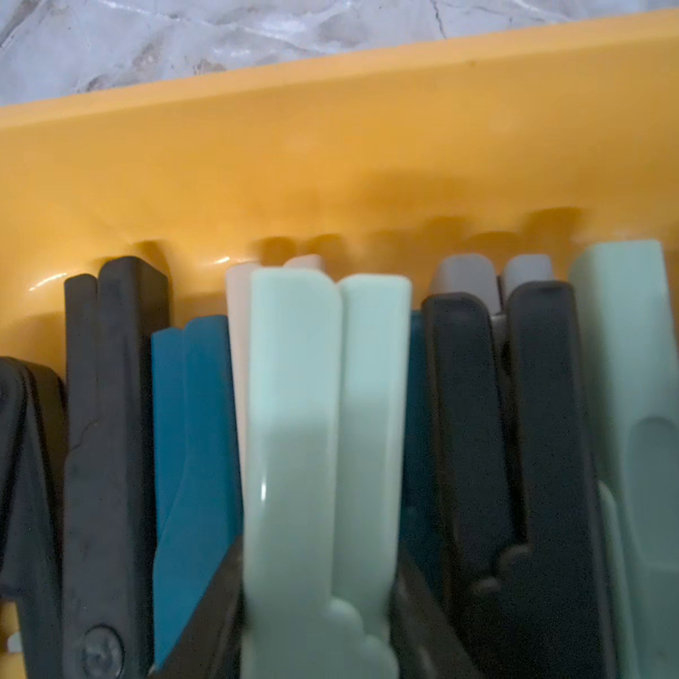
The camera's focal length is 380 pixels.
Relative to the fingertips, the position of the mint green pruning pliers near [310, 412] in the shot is higher.
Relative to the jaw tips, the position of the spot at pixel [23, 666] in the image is lower.
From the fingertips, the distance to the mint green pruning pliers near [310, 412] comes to 1.8 inches.
